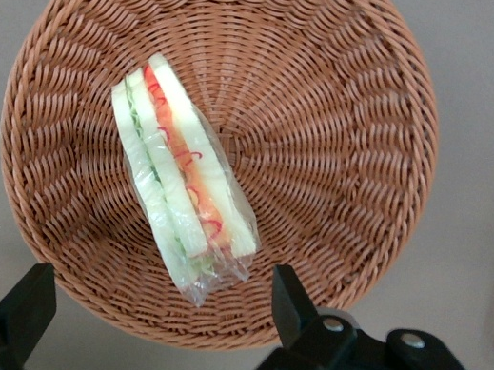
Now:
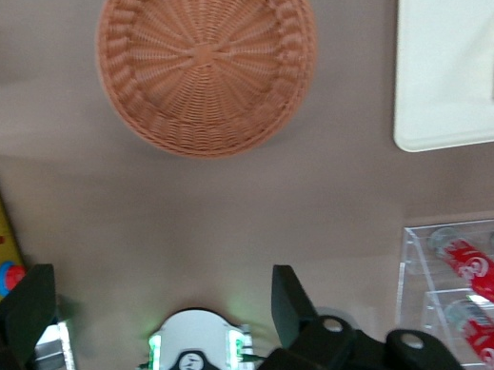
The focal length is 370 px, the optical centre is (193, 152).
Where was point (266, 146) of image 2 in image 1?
hidden
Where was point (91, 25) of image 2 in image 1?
[18, 58]
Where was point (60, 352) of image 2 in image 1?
out of view
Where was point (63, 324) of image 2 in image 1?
out of view
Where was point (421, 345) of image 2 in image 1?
on the gripper
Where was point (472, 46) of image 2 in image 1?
out of view
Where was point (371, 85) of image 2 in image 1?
[484, 257]
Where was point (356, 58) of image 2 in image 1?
[468, 209]
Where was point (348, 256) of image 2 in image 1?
out of view
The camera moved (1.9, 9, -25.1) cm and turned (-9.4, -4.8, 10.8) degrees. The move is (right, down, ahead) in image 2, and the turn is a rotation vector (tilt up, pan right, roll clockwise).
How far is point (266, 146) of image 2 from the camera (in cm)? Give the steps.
Same point in image 1: hidden, so can't triangulate
Depth ≈ 59.6 cm
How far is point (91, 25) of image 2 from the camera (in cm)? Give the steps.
Same point in image 1: (18, 58)
Lens distortion: small
With the camera's turn undone = (18, 58) rotated by (9.4, 4.8, -10.8) degrees = (27, 28)
Shift in x = 27 - 91 = -64 px
Pixels from centre = 27 - 193 = -166 px
Depth = (focal length · move right - pixels from centre · move ahead) / shift = (370 · 1.9 - (-166) · (-25.1)) / (-64) = (703 - 4166.6) / (-64) = -3463.6 / (-64) = 54.1 cm
